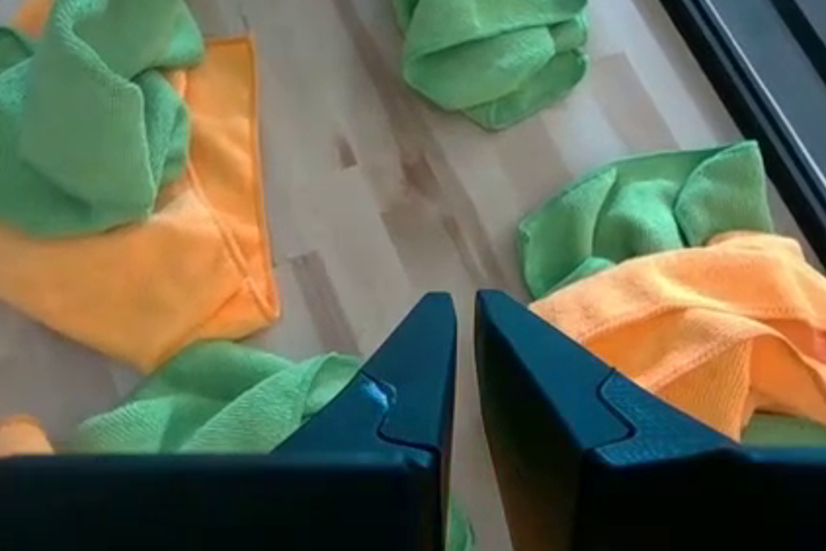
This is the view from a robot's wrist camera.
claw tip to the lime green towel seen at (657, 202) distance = 34 centimeters
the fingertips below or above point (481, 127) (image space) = below
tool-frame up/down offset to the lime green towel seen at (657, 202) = 8 centimeters down
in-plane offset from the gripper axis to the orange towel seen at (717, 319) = 14 centimeters right / 10 centimeters down
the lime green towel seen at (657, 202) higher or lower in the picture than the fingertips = higher
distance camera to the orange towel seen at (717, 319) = 32 centimeters
